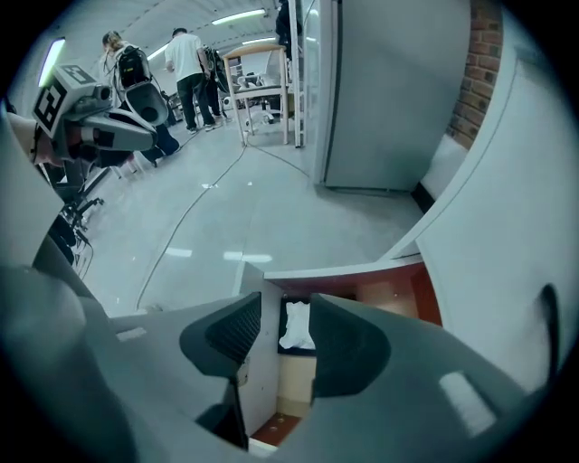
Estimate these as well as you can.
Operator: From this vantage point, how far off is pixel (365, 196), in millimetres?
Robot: It's about 561 mm away.
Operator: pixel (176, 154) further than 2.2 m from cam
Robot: no
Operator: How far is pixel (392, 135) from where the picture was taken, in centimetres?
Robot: 35.6 cm or so.
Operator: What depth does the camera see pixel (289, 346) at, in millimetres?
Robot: The camera is 195 mm from pixel (289, 346).
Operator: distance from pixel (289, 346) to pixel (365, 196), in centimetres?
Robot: Close to 61.4 cm.
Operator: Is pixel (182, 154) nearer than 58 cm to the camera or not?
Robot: no
